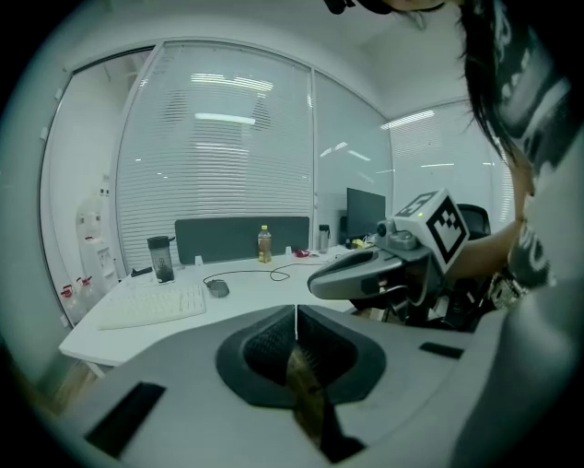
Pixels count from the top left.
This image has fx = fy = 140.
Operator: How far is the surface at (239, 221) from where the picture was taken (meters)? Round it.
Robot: About 0.75 m
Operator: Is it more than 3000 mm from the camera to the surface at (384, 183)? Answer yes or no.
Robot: No
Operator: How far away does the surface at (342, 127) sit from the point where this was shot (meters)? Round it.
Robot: About 1.04 m
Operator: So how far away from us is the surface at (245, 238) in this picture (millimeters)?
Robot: About 778 mm
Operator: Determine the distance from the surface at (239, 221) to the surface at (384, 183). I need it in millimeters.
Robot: About 1664 mm
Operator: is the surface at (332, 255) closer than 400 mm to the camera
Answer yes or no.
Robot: No
